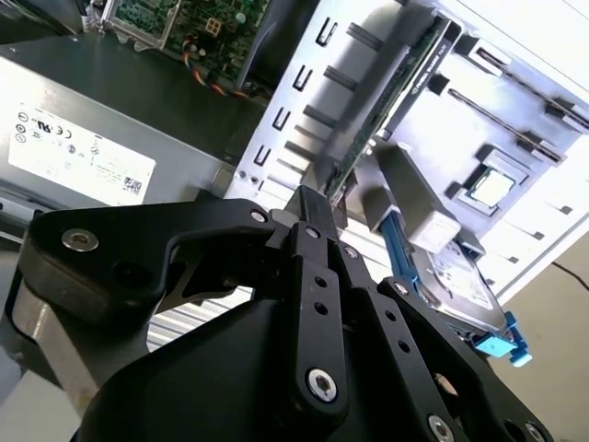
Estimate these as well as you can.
The distance between the lens and the spot at pixel (440, 266) is 0.33 m.
The spot at pixel (89, 114) and the spot at pixel (440, 266) sit about 0.29 m from each other.
The spot at pixel (555, 196) has a depth from the camera of 0.40 m.
Between the spot at pixel (355, 367) and the spot at pixel (422, 317), the nearer to the camera turns out to be the spot at pixel (355, 367).
Looking through the camera, the spot at pixel (89, 114) is about 0.20 m away.
